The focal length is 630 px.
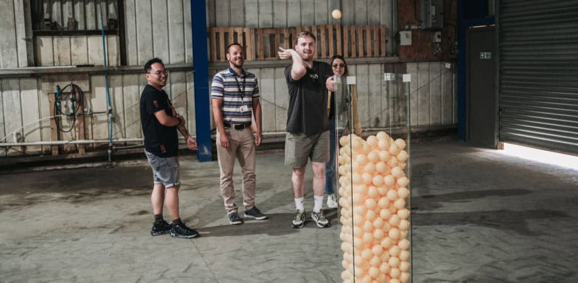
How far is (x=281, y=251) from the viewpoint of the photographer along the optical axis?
5.73 metres

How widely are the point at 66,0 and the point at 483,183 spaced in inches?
290

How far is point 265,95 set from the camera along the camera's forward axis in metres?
11.9

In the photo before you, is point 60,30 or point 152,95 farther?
point 60,30

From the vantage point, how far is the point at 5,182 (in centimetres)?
958

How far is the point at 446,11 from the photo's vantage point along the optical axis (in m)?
12.7

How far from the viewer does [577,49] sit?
31.2ft

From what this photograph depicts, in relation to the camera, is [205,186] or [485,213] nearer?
[485,213]

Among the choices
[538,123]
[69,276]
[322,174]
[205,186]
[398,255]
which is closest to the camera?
[398,255]

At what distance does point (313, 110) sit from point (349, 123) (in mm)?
2255

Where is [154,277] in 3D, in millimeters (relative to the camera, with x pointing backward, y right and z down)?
(-5164, -1103, 1110)

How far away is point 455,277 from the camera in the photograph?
493cm

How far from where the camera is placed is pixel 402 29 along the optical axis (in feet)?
40.8

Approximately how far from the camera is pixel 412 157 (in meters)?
10.5

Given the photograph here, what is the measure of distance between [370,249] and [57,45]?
8.39 m

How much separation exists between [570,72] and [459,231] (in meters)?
4.82

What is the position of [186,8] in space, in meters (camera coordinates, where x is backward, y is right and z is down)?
(-11.33, -1.84, -2.39)

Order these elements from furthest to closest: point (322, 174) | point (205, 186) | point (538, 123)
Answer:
point (538, 123), point (205, 186), point (322, 174)

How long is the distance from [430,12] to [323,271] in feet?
27.8

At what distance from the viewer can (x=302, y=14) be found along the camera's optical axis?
12016mm

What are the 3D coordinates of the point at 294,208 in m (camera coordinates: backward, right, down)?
(-7.43, 0.07, 0.79)

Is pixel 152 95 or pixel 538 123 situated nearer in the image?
pixel 152 95

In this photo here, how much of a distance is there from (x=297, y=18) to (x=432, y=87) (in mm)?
3106
